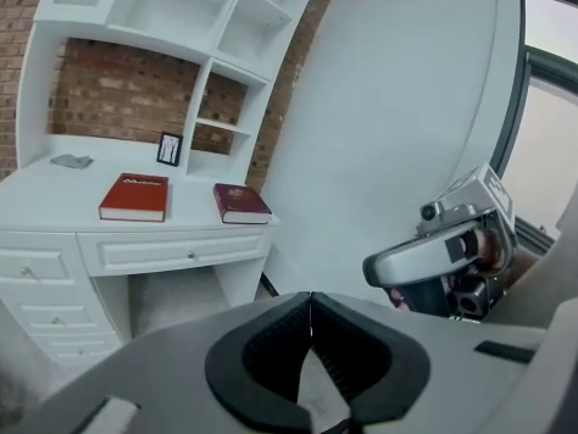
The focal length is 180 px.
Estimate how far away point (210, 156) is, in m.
0.930
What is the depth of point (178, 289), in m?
0.956
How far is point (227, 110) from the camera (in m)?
0.939
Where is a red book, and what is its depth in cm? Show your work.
Position in the image: (239, 205)
Edges: (217, 202), (266, 206)
Apparent span = sqrt((266 - 217)^2 + (206 - 202)^2) = 49 px
Actual span ≈ 16.0 cm
Distance = focal length * actual span / apparent span = 180 * 16.0 / 49 = 58.8 cm
